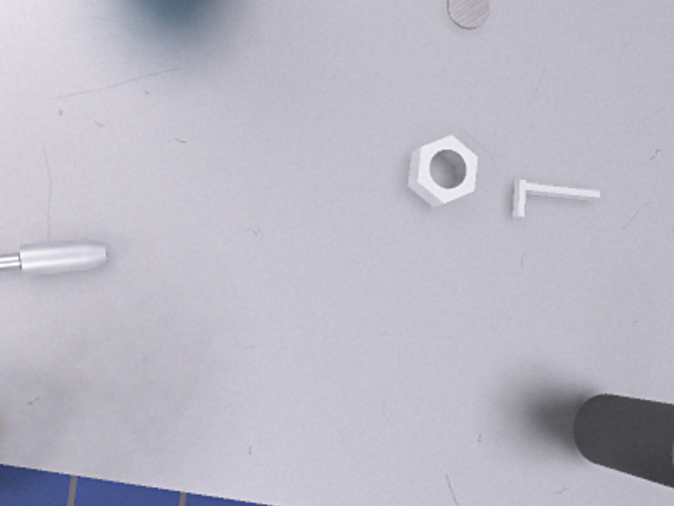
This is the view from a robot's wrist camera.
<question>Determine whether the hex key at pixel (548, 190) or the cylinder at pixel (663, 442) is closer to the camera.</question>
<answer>cylinder</answer>
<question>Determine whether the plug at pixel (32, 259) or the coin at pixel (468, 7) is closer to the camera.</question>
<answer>plug</answer>
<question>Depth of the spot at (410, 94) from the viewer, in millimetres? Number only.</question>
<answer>379</answer>
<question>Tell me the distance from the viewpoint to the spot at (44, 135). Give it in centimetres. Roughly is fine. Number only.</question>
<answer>34</answer>
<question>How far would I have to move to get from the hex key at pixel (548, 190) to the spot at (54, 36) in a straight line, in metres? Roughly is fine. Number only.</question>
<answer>0.22</answer>
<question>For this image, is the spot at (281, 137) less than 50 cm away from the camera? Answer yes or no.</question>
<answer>Yes</answer>
